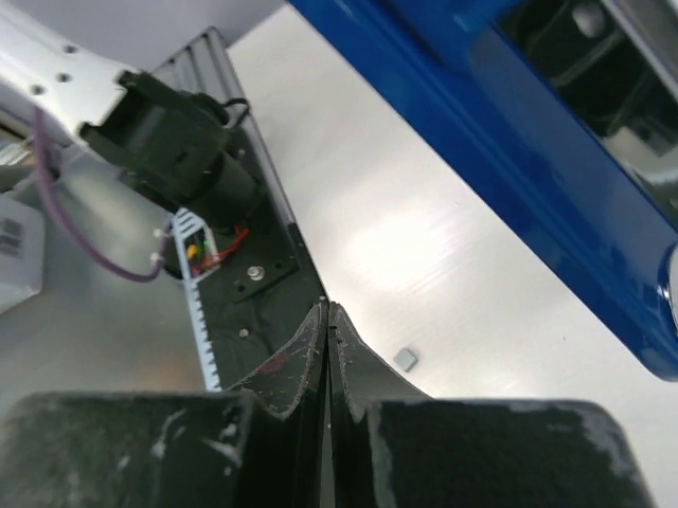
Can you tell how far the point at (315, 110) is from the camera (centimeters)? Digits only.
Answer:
42.3
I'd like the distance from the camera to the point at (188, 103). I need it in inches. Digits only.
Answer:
11.6
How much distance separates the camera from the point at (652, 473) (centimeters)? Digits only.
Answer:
21.9
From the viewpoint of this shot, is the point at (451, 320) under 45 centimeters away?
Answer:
Yes
